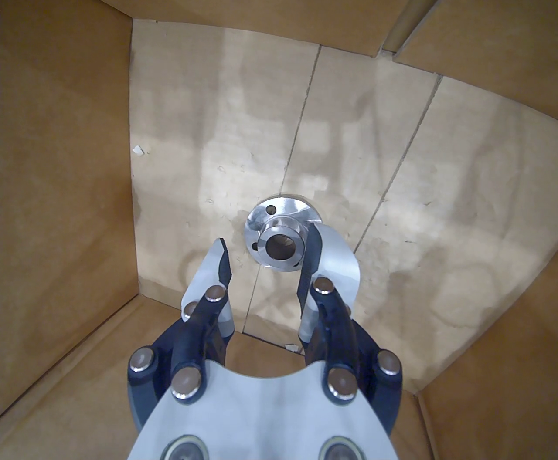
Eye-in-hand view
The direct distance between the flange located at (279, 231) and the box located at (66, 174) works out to 0.126 m.
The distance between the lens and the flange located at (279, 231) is 0.139 m.
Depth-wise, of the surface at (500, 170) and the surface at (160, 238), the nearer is the surface at (500, 170).
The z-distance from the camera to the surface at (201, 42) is 0.114 m.
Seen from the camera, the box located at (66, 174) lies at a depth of 0.111 m.
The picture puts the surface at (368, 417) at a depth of 0.051 m.
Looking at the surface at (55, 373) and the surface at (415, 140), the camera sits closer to the surface at (415, 140).
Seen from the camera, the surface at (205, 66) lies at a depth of 0.119 m.
